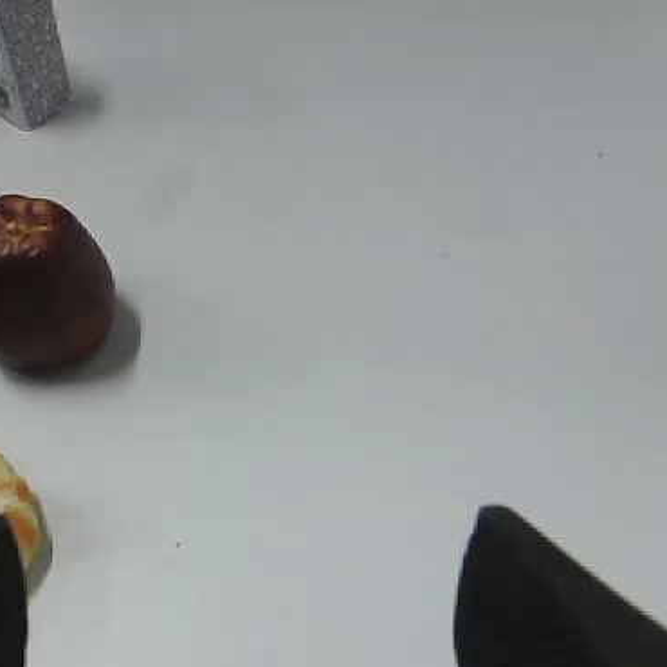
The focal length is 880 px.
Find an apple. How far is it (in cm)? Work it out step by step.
Position in the image: (38, 283)
Edges: (38, 199), (38, 372)
Size in the image = 372 - 199 = 173 px
Actual size ≈ 8.1 cm
Distance = focal length * actual size / size in the image = 880 * 8.1 / 173 = 41.2 cm
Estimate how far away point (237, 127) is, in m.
0.544
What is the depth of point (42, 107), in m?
0.547
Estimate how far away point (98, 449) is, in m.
0.405
